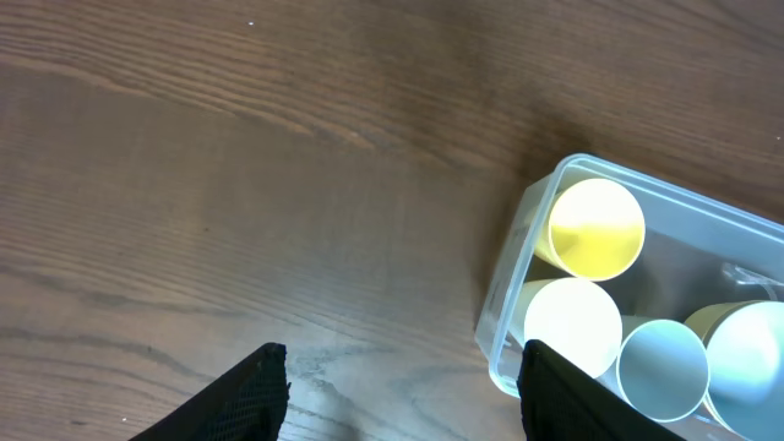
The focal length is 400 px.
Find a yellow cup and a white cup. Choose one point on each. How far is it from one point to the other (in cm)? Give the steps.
Yellow cup: at (592, 238), depth ~ 32.6 cm
White cup: at (567, 316), depth ~ 29.8 cm
Gap in the image plane ~ 6.6 cm
Depth gap = 32.6 - 29.8 = 2.8 cm
Distance = sqrt(gap in the image plane**2 + depth gap**2) = sqrt(6.6**2 + 2.8**2) = 7.2 cm
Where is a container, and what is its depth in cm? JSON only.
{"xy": [712, 256], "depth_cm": 39.3}
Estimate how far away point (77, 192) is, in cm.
37.2
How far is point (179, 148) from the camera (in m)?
0.378
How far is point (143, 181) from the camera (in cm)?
37.5
